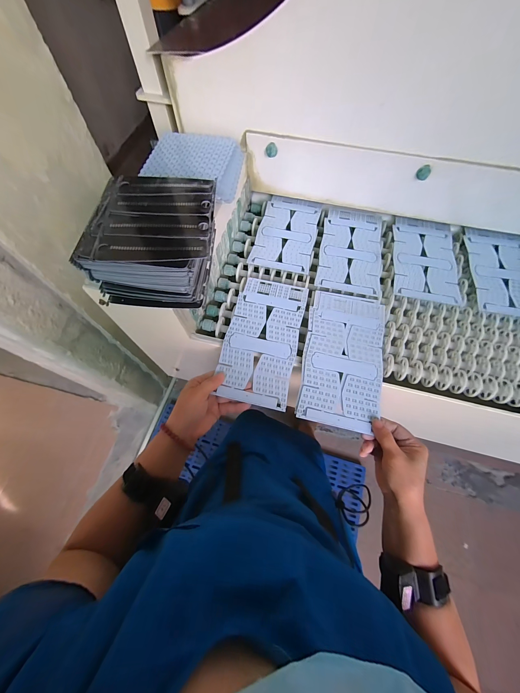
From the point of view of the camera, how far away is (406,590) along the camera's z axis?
0.995ft

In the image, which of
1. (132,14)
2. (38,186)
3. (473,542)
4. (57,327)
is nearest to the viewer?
(132,14)

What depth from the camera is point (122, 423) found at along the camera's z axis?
1.36 meters

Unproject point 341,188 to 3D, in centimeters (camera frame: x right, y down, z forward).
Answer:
(18.5, -35.9, 57.4)

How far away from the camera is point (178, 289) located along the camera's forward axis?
0.36m

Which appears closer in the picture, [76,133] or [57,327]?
[76,133]

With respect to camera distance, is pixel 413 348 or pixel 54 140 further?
pixel 54 140

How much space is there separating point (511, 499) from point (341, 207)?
1.54 meters

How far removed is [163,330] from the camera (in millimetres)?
640

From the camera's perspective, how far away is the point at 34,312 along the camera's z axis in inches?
23.24

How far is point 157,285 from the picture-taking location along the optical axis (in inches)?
14.09

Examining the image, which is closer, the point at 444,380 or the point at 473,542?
the point at 444,380

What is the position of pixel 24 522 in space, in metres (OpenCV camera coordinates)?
(-1.203, 0.899, 1.296)

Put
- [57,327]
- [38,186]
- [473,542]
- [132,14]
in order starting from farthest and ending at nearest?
[473,542]
[57,327]
[38,186]
[132,14]

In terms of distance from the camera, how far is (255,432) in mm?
799

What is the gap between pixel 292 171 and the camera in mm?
563

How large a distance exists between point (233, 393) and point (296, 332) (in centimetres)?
15.4

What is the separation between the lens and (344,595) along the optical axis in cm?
22.4

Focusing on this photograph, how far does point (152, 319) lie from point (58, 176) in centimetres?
36.4

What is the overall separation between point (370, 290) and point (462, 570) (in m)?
1.36

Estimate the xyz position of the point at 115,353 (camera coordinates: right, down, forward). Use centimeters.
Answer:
(-52.2, 2.4, 91.5)

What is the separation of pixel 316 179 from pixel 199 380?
0.51m

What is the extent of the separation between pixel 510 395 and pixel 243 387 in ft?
1.49
